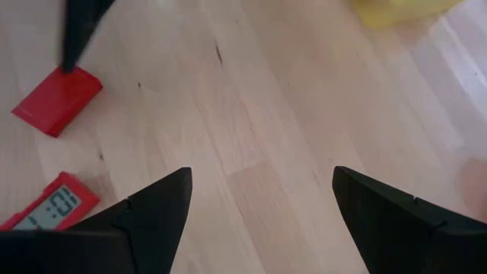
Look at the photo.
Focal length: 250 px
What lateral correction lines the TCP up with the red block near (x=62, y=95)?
The lateral offset of the red block near (x=62, y=95) from the gripper fingertips is 16.6 cm left.
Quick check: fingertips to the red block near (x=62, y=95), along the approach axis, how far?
Measured along the approach axis, the fingertips are short of the red block near (x=62, y=95) by 11.4 cm.
